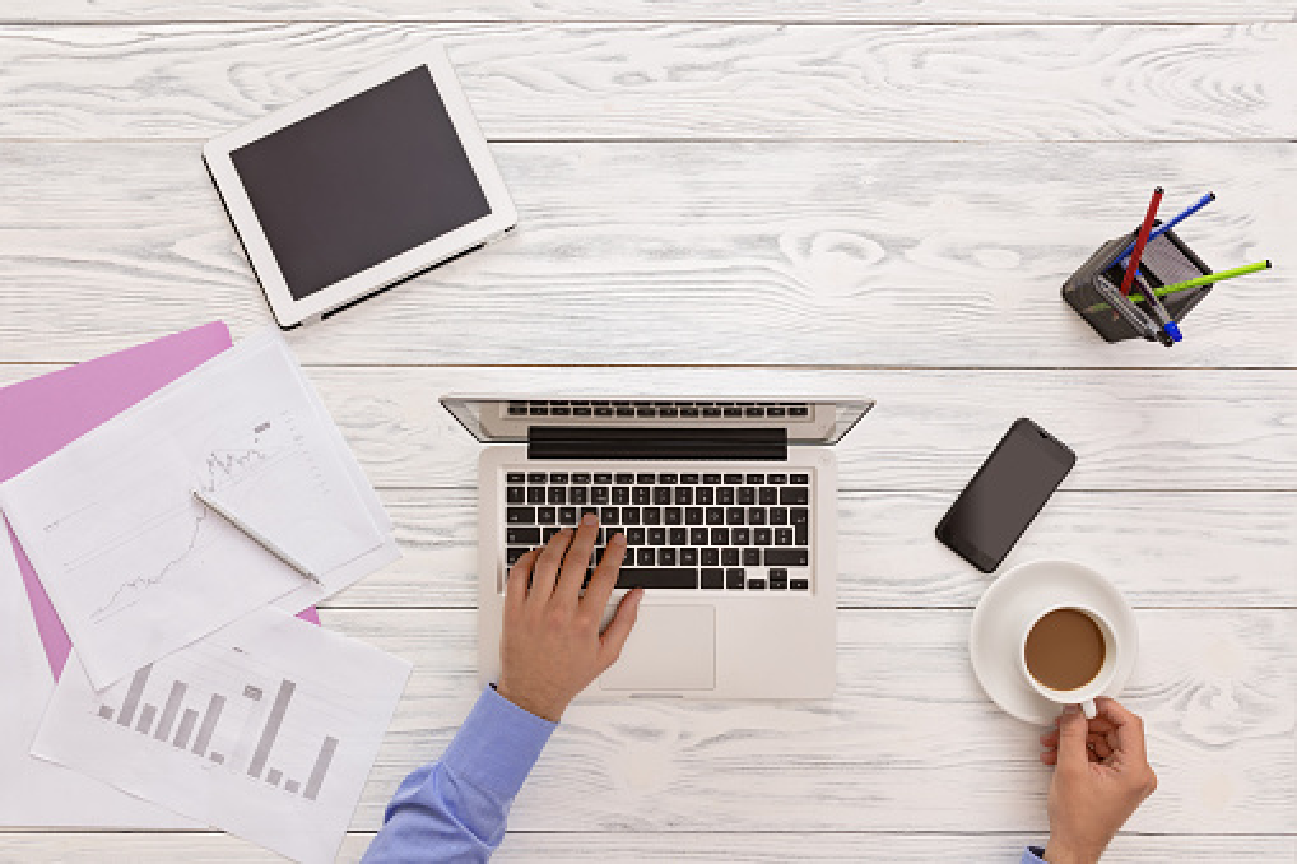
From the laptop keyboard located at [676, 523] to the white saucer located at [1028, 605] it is 0.32 meters.
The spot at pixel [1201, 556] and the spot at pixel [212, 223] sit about 0.95 meters from each other.
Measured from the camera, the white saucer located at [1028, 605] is 1.38 meters away.
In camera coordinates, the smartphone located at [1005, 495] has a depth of 1.40 meters.
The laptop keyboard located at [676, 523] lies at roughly 1.37 meters from the camera.
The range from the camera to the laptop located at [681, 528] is 1.37 meters.
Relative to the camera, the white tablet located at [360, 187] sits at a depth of 1.40 meters.
